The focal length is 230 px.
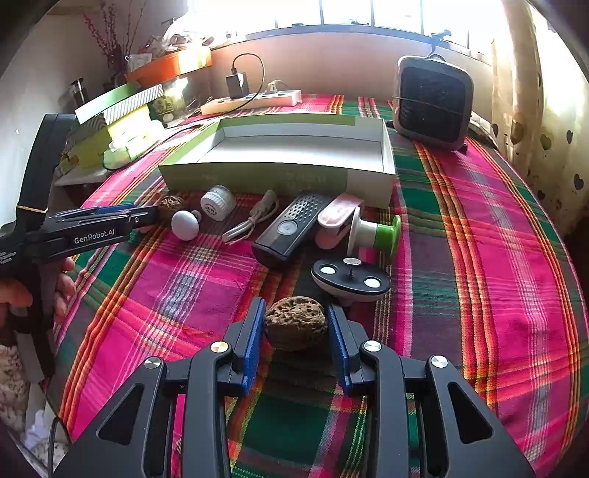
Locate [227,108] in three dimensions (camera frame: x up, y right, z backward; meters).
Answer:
(0.338, -0.159, -0.463)

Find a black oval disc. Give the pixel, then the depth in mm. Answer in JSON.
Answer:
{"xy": [350, 281], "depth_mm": 113}

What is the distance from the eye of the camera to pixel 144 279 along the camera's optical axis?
0.15 m

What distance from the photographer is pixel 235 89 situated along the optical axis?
0.44 metres

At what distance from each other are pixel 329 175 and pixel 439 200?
0.12 m

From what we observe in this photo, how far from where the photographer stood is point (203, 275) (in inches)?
6.00

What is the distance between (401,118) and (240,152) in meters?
0.23

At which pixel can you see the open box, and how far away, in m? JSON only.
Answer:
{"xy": [302, 156], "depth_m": 0.248}

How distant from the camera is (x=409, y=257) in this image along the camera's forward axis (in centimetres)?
14.6

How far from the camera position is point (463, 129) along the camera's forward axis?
0.21 meters

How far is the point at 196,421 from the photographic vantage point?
4.2cm

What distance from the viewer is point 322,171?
0.17m

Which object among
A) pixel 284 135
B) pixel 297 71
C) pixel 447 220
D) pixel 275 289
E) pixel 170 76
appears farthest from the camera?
pixel 297 71

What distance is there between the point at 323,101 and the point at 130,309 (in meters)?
0.53

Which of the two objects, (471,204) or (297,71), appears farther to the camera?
(297,71)

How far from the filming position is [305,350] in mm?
113

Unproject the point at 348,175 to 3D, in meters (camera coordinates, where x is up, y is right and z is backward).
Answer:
(0.054, 0.042, -0.164)

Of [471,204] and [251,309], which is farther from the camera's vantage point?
[471,204]

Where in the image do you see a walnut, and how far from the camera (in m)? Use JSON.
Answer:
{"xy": [295, 323], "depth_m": 0.096}

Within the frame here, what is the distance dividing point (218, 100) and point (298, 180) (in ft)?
1.68
